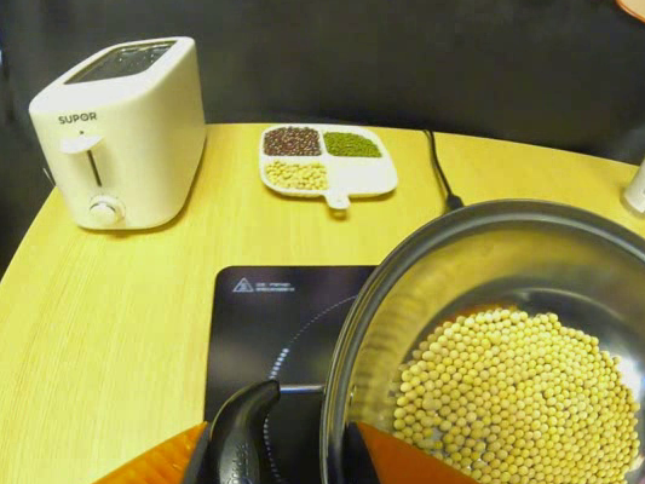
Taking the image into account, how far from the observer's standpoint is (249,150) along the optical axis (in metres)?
0.465

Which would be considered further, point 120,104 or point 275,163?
point 275,163

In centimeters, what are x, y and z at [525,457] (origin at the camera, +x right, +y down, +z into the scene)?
(11.9, 13.3, 16.2)

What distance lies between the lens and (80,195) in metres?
0.296

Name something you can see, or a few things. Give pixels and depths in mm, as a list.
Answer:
- black induction cooktop (263,311): 239 mm
- white toaster (121,131): 259 mm
- steel pot (534,304): 225 mm

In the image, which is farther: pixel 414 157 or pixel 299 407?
pixel 414 157

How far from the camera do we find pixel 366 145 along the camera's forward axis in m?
0.480

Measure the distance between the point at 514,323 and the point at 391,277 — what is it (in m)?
0.117

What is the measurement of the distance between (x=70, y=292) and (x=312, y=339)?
0.223m

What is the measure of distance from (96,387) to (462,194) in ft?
1.432

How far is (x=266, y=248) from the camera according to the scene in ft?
1.148

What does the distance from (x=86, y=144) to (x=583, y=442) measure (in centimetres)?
41.8

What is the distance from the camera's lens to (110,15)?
0.363m

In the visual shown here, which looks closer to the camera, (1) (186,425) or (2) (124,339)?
(1) (186,425)

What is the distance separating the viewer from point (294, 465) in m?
0.158

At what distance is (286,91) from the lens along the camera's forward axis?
49.1 centimetres

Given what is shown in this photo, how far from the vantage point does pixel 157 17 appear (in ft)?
1.259

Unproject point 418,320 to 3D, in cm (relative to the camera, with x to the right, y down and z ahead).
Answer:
(5.2, 4.7, 20.1)
